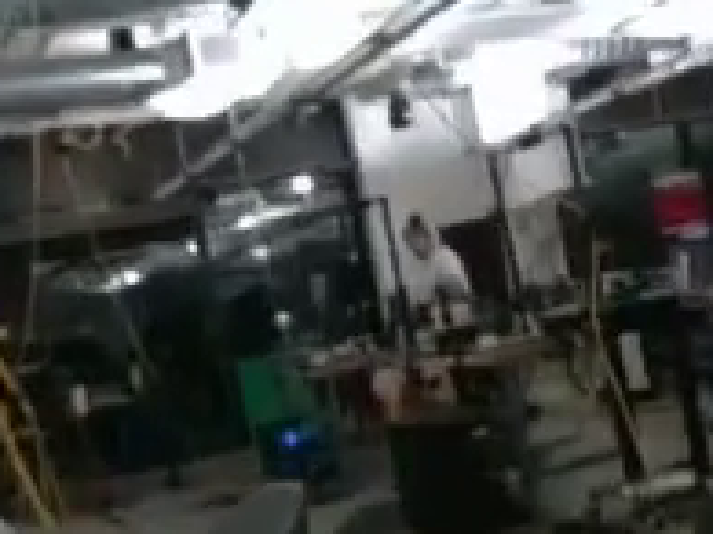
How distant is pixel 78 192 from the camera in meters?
5.578

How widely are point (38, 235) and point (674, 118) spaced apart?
296.3cm

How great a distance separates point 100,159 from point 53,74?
0.465 m

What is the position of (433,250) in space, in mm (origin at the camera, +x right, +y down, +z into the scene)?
(362, -72, 5488)

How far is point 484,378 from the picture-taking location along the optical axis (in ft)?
16.790

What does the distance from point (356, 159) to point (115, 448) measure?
1743 millimetres

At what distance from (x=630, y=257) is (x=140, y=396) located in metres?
2.293

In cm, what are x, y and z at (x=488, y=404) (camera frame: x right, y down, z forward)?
(56.2, 58.4, 498.0)

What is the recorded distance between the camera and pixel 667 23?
17.932 ft

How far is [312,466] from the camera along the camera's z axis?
5438mm

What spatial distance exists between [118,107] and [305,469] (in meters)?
1.902

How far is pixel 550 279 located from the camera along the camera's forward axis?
530.5 cm

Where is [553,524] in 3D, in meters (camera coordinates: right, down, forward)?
(0.817, 1.064, 4.800)

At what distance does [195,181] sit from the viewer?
5617 millimetres

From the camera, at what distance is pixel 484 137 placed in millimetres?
5574

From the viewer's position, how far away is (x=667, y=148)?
528.8cm

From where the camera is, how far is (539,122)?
5.511 m

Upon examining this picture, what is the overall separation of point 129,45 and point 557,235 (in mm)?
2129
